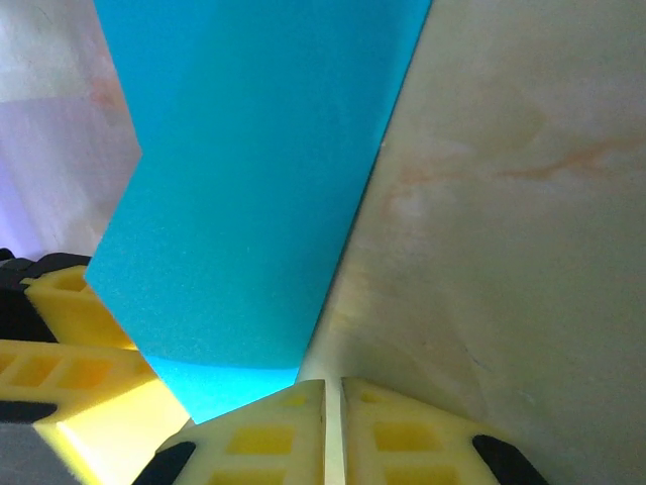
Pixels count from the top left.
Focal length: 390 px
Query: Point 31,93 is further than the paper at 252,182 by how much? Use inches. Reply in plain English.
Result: Approximately 6.3 inches.
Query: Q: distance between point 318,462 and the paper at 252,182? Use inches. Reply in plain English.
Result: 1.9 inches
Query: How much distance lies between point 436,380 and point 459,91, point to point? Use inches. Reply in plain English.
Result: Just about 2.0 inches.
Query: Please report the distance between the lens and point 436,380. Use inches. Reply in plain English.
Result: Somewhere near 2.8 inches.
